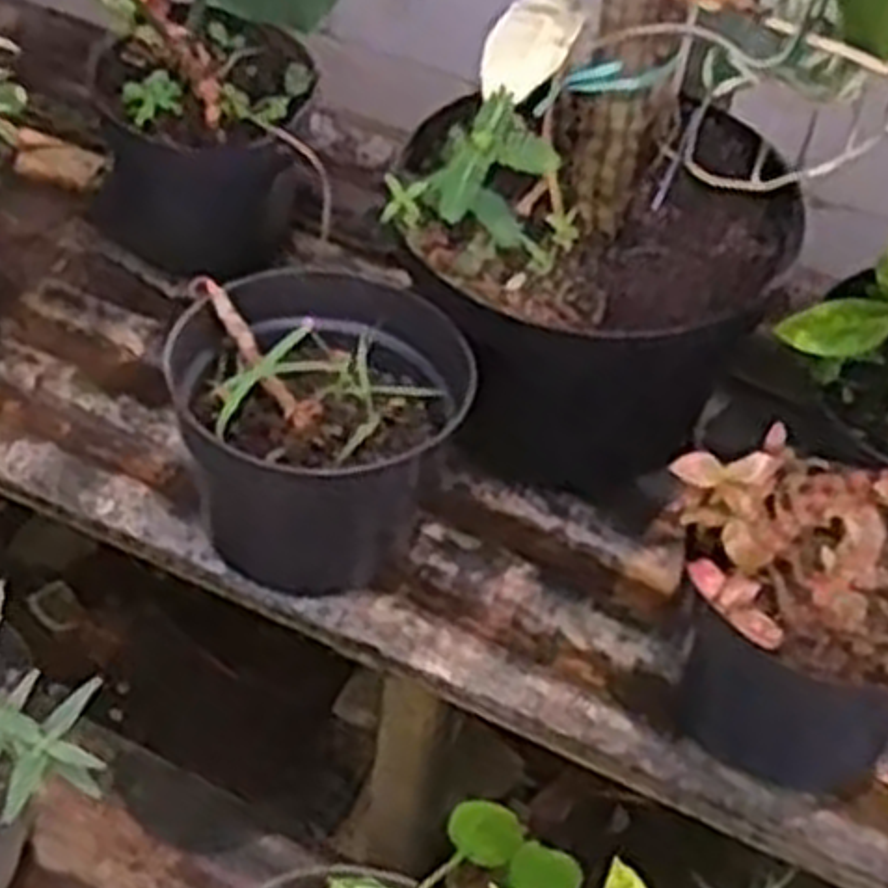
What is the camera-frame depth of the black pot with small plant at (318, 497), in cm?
95.7
